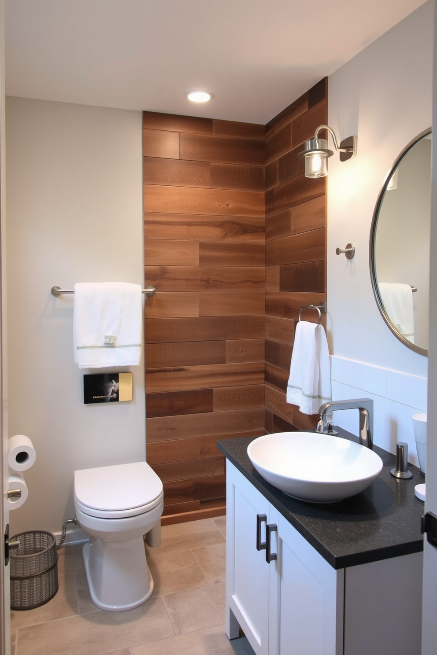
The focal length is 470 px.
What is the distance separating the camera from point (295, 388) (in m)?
2.25

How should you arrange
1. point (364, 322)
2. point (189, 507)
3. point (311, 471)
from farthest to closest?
point (189, 507) > point (364, 322) > point (311, 471)

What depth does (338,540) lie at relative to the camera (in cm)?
116

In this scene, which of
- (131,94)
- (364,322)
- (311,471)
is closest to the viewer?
(311,471)

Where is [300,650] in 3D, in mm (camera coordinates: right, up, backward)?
(225, -888, -1294)

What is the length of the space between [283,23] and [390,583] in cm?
184

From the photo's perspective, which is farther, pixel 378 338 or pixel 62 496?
pixel 62 496

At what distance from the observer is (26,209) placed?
2.39m

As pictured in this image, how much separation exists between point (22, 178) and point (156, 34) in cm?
102

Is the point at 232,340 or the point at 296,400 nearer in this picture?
the point at 296,400

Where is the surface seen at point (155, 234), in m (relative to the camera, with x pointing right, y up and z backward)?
(-0.35, 0.51, -2.60)

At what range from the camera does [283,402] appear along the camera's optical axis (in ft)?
8.54

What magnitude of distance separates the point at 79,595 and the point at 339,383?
1.51 meters

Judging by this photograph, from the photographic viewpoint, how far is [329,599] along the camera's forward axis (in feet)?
3.71

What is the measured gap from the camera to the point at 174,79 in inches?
85.5

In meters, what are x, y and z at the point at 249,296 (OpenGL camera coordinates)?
(0.19, 0.19, -2.81)

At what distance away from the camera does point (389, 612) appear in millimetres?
1182

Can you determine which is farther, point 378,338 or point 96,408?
point 96,408

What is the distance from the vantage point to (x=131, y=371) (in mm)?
2619

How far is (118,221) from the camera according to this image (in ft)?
8.37

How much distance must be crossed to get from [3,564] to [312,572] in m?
0.75

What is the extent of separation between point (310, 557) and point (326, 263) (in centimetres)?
133

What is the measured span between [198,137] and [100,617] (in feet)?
7.92
